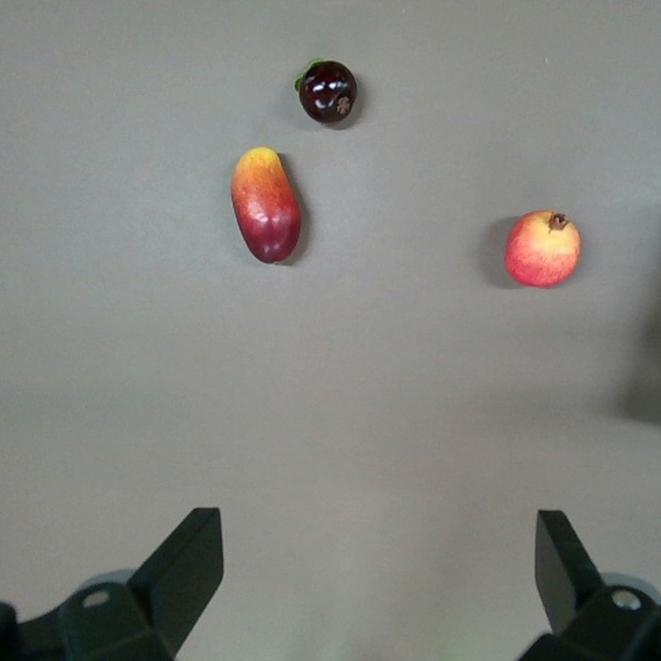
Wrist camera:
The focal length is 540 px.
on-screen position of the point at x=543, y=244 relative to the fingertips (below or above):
above
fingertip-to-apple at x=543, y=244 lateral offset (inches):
5.5 to the right
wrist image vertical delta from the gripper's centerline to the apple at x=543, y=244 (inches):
4.8 up
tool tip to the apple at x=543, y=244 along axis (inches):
14.8
